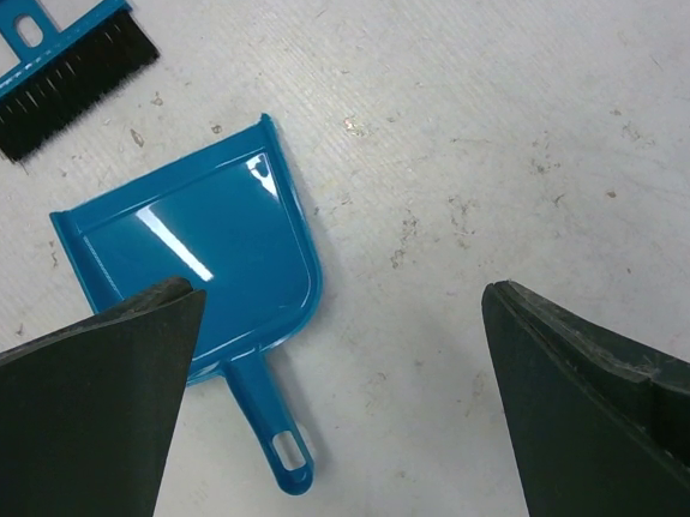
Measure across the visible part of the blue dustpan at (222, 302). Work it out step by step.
Real span ≈ 18.8 cm
Endpoints: (159, 167), (308, 486)
Apparent span = sqrt((308 - 159)^2 + (486 - 167)^2) = 352 px
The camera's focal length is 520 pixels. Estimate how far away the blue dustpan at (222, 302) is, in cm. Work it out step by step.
Distance = focal length * real span / apparent span = 520 * 18.8 / 352 = 27.8 cm
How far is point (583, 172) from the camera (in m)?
0.287
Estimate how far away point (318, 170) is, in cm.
28.8
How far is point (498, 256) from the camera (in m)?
0.285
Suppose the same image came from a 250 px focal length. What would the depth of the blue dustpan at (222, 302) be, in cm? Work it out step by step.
Distance = focal length * real span / apparent span = 250 * 18.8 / 352 = 13.4 cm
